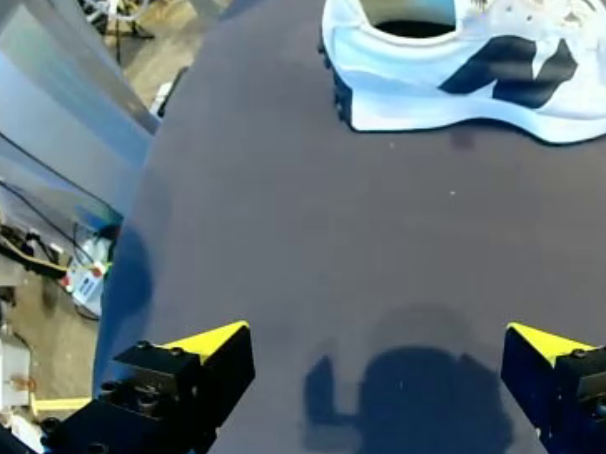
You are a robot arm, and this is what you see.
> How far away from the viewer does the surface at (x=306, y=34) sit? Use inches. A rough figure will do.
~13 in
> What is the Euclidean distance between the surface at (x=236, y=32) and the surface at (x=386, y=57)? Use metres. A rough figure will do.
~0.26 m
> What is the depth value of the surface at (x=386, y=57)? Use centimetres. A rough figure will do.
~20 cm
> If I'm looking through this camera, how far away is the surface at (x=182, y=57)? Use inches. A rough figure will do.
~66 in
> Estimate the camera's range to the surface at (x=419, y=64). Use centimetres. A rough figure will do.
~19 cm
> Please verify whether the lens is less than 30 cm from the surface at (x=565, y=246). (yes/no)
Yes
